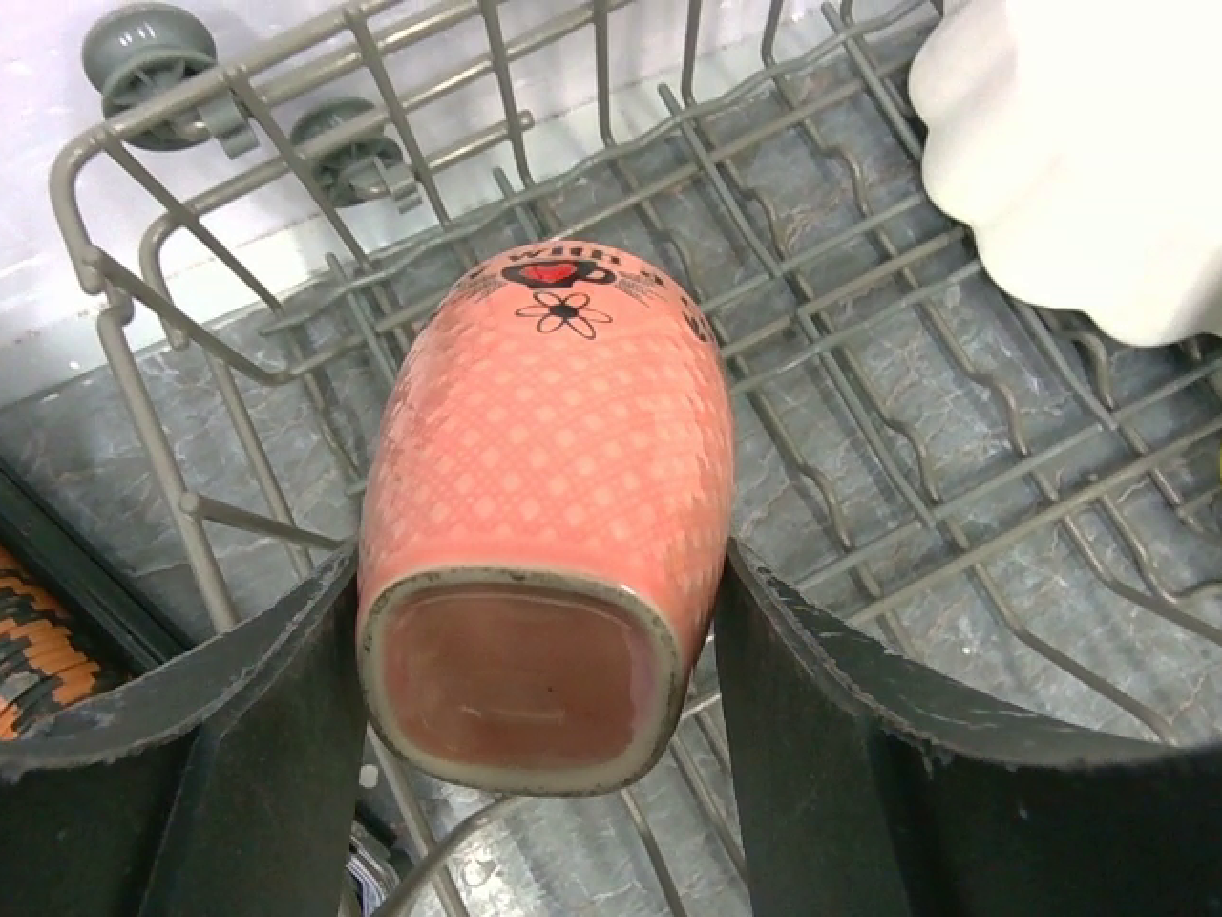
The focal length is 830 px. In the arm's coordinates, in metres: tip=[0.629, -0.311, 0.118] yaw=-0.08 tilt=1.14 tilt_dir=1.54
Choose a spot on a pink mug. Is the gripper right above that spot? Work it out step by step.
Pink mug: pixel (548, 459)
Going straight down, the gripper lands at: (550, 564)
Offset right in the picture ≈ 0.004 m
Offset up in the picture ≈ 0.008 m
Picture right, in the arm's axes = (cos(yaw), sin(yaw)) = (cos(-0.08), sin(-0.08)) = (0.997, -0.080)
Picture up, in the arm's axes = (-sin(yaw), cos(yaw)) = (0.080, 0.997)
Move = offset right * picture right + offset up * picture up = 0.004 * (0.997, -0.080) + 0.008 * (0.080, 0.997) = (0.005, 0.008) m
Goal = tip + move = (0.629, -0.311) + (0.005, 0.008) = (0.634, -0.303) m
Distance to move = sqrt(0.005^2 + 0.008^2) = 0.009 m
Lined up (within 0.02 m)? 0.009 < 0.02, so yes
